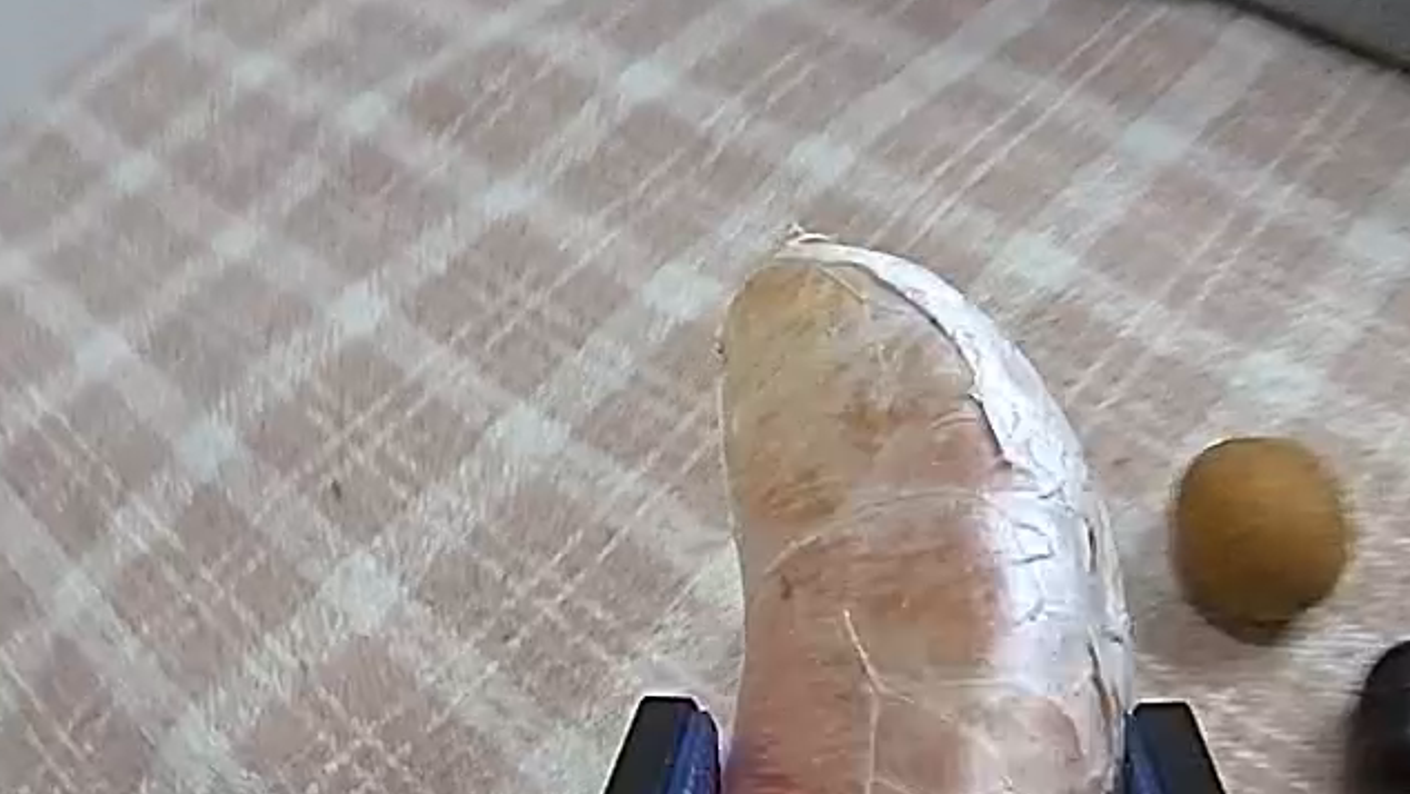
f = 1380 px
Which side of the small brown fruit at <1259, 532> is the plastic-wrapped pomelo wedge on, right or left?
left

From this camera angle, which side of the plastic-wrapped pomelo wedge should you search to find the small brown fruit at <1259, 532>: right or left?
right

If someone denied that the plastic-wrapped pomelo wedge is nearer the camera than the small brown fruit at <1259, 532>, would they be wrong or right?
wrong

